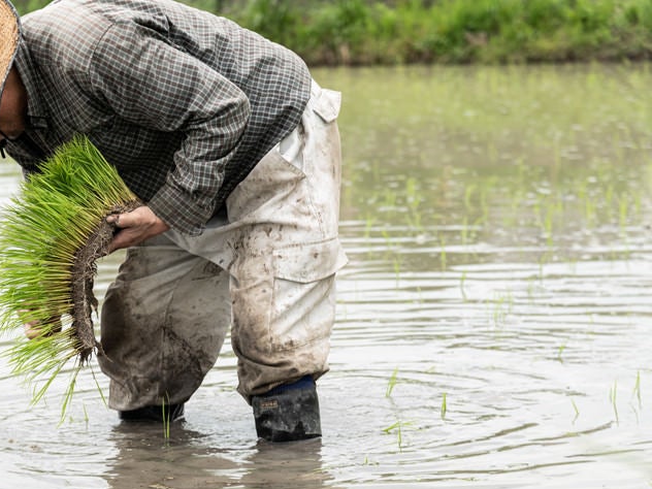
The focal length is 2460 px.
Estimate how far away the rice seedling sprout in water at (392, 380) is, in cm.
848.6
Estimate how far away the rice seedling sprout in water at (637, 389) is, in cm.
805.6
